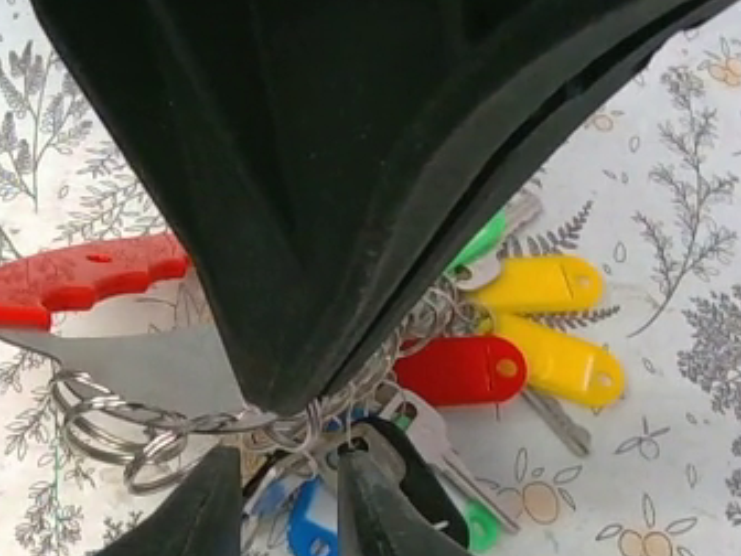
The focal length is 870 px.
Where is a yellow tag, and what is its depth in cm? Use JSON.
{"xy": [537, 283], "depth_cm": 28.5}
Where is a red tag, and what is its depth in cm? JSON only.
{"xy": [457, 371], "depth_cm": 26.2}
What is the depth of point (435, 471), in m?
0.25
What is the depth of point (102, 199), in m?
0.29
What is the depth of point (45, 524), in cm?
23.8
